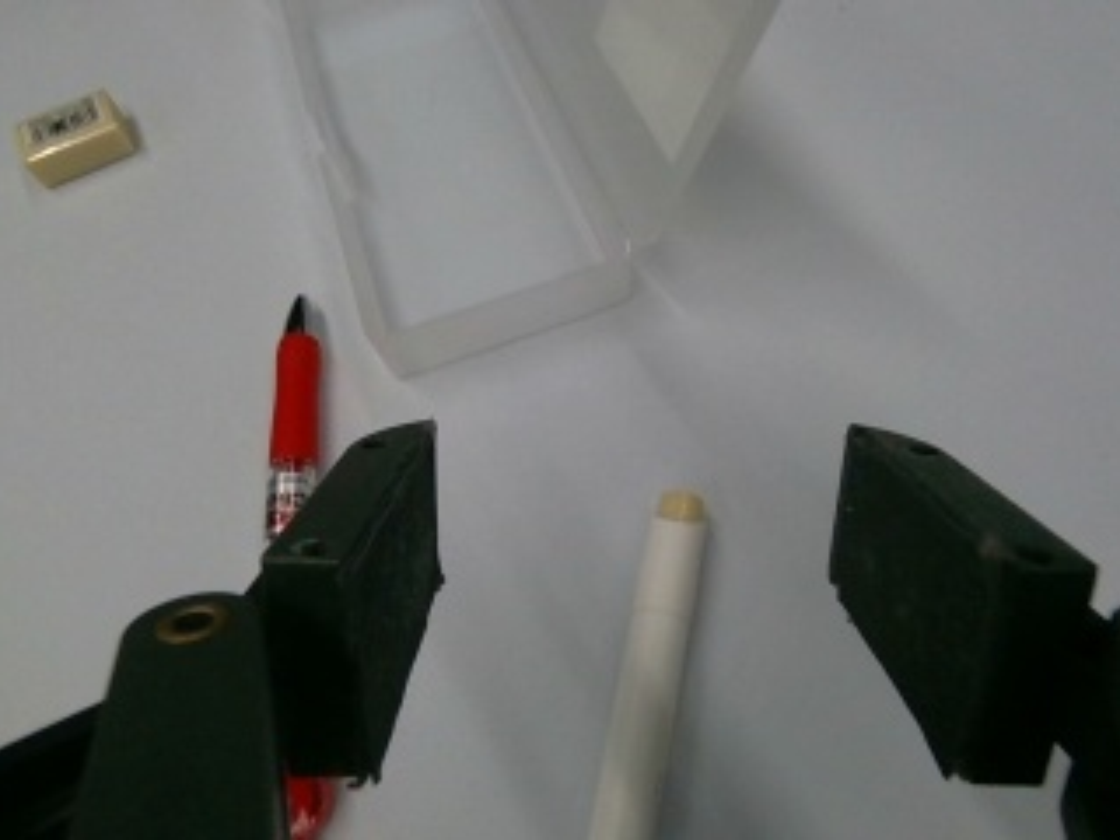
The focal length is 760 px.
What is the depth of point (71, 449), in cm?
20.8
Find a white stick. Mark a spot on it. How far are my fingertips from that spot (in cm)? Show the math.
Where the fingertips would meet: pixel (622, 464), depth ≈ 11.2 cm
White stick: pixel (652, 673), depth ≈ 15.7 cm
Ahead = object depth − fingertip depth = 15.7 − 11.2 = 4.5 cm
Right of the fingertips ≈ 1.0 cm
Down from the fingertips ≈ 4.6 cm
Straight-line distance = √(ahead² + right² + down²) = √(4.5² + 1.0² + 4.6²) = 6.5 cm
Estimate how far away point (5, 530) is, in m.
0.198
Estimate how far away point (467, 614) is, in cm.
17.5
